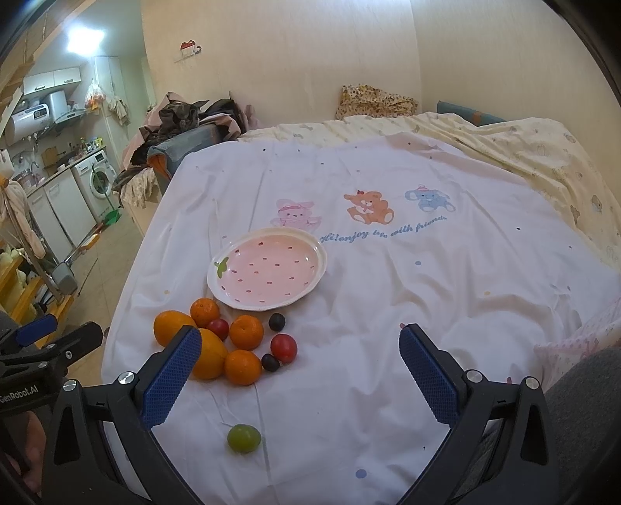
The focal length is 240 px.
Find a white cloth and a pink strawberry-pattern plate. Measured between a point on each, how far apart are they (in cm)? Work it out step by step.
White cloth: at (473, 258), depth: about 33.0 cm
Pink strawberry-pattern plate: at (270, 267), depth: about 41.7 cm
Offset in the image plane: about 34.5 cm
Depth offset = 41.7 - 33.0 = 8.7 cm
Distance = sqrt(offset in the image plane^2 + depth offset^2) = sqrt(34.5^2 + 8.7^2) = 35.6 cm
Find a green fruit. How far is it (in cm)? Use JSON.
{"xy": [244, 437], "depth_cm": 17.3}
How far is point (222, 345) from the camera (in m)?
0.260
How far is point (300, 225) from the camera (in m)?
0.497
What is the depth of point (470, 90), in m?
0.911
